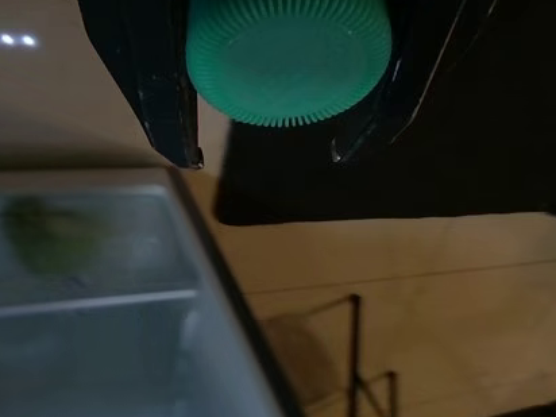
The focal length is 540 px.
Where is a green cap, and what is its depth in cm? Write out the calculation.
Pixel: (289, 35)
Edge pixels: (188, 8), (386, 8)
Span in the image = 386 − 188 = 198 px
Physical span ≈ 2.7 cm
Distance = focal length × physical span / span in the image = 540 × 2.7 / 198 = 7.4 cm
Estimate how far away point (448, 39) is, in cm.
7.7
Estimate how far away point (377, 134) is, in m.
0.091
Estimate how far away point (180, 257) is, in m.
0.712
